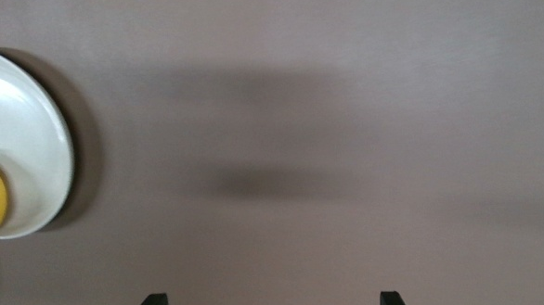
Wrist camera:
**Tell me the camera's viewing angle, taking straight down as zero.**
~16°

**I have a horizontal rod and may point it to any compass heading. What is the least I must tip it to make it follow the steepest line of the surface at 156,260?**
~0°

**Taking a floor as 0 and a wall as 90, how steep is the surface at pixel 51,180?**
~11°

